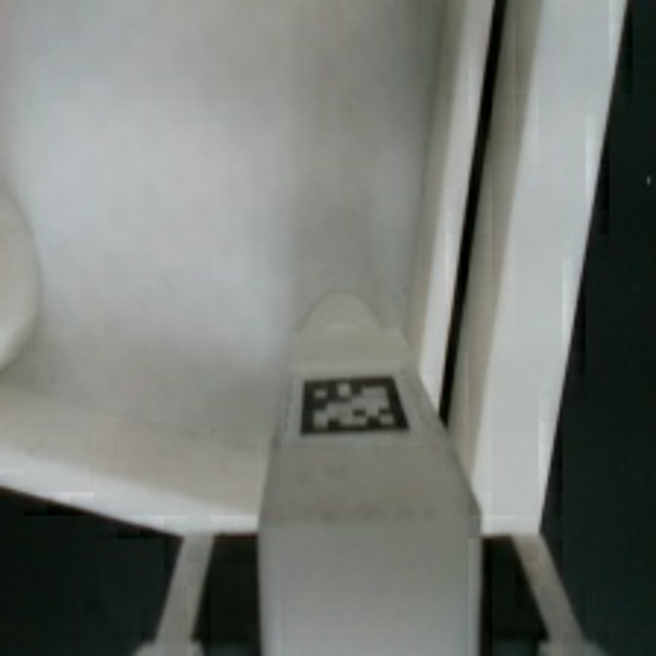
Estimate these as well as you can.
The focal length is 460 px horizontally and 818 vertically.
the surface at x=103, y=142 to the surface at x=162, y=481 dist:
61 mm.
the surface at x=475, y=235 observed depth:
132 mm.
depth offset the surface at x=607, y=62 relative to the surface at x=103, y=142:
-29 mm.
